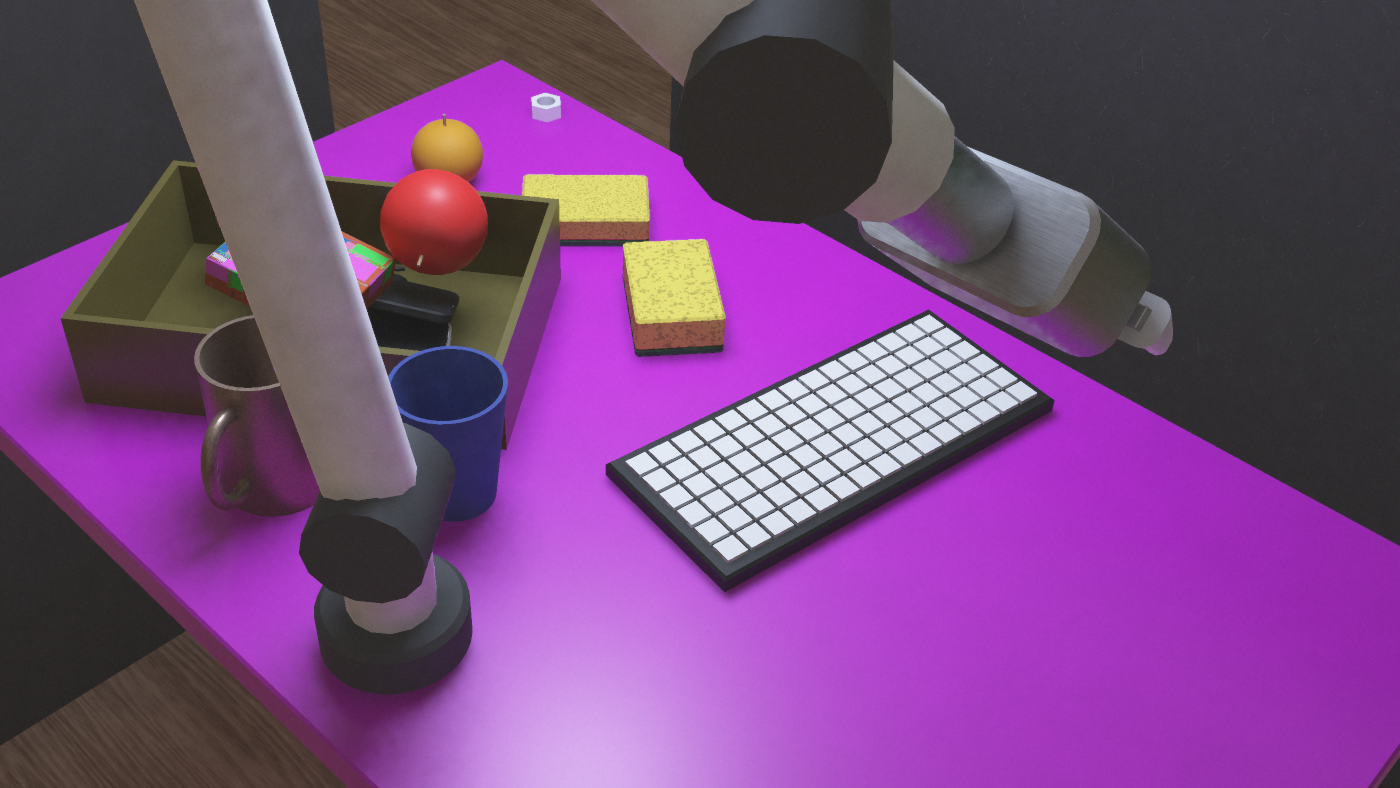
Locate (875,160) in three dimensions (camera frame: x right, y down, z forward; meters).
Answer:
(0.056, -0.075, 0.495)

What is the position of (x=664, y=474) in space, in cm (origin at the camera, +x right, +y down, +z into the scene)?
(-2.4, 5.3, 102.4)

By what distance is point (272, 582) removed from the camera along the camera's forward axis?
3.151ft

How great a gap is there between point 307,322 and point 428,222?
1.103 ft

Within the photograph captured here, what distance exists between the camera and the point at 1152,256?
4.475ft

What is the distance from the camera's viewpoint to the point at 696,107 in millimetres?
489

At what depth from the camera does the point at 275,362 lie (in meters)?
0.77

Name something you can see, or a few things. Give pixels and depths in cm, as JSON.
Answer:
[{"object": "mug", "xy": [249, 427], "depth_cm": 95.3}, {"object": "nut", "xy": [546, 107], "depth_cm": 138.4}]

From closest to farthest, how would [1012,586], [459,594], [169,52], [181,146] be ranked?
[169,52], [459,594], [1012,586], [181,146]

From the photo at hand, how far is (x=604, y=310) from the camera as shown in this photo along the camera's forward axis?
1184 mm

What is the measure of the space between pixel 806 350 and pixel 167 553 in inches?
18.64

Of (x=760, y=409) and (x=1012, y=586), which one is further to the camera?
(x=760, y=409)

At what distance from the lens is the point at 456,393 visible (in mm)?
1010

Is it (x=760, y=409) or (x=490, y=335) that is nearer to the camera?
(x=760, y=409)

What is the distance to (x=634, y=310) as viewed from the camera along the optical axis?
3.717ft

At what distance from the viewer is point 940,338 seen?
1.15 m

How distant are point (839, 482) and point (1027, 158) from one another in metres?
0.52

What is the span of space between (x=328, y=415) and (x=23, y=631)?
121.3 cm
